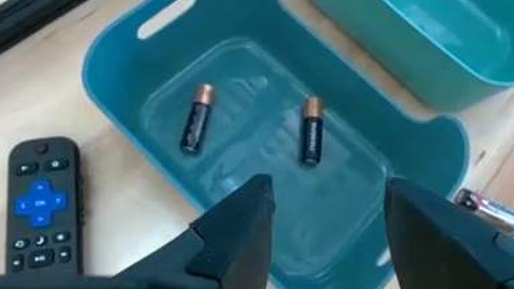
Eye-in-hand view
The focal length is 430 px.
Straight-line distance, gripper fingertips to the blue bin near (237, 45)? Tell me briefly.
Answer:
I'd put it at 24.4 cm.
Robot, is the black remote near (44, 180) under 50 cm from your finger tips? Answer yes or no.
Answer:
Yes.
